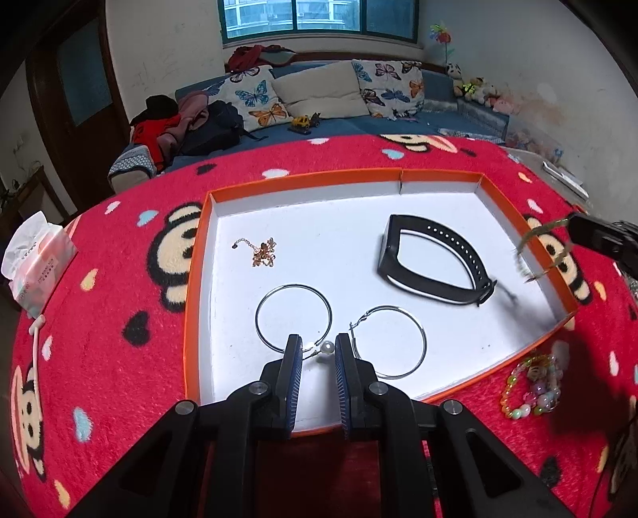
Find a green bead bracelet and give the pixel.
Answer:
(534, 255)

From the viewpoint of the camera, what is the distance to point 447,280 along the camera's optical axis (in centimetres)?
17.3

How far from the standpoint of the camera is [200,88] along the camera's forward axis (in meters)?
1.090

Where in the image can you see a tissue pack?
(34, 261)

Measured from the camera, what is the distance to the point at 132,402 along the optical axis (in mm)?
118

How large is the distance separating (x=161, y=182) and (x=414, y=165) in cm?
35.4

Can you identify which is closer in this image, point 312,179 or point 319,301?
point 319,301

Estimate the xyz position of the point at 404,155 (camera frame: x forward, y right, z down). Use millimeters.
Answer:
(297, 118, -170)

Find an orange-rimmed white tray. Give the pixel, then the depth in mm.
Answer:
(304, 183), 208 mm

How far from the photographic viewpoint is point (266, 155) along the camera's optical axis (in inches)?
11.72

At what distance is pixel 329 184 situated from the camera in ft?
0.699

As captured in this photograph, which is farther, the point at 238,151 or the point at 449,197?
the point at 238,151

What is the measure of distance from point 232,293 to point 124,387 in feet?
0.377

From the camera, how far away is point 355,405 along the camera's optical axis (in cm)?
7.2

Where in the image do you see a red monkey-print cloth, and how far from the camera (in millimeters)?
[119, 318], 156 millimeters

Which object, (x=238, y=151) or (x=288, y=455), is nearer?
(x=288, y=455)

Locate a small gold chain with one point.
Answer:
(260, 248)

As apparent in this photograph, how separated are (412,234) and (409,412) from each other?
6.47 inches

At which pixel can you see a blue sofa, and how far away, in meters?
(349, 126), 1.207 meters

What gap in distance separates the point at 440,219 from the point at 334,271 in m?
0.124

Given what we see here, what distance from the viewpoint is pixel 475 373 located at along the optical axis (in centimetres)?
13.1

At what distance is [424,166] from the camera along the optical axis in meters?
0.278

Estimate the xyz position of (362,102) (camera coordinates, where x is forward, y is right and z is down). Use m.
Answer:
(1.344, 0.292, -1.188)
